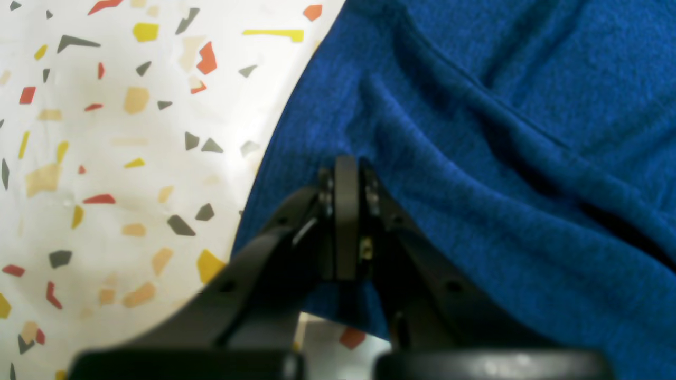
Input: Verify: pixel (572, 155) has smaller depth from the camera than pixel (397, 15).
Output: Yes.
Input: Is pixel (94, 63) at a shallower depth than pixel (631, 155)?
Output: No.
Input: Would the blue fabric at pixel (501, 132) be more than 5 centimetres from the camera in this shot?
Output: Yes.
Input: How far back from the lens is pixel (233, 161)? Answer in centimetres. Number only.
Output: 13.4
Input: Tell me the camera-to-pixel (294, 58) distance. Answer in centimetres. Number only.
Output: 14.0
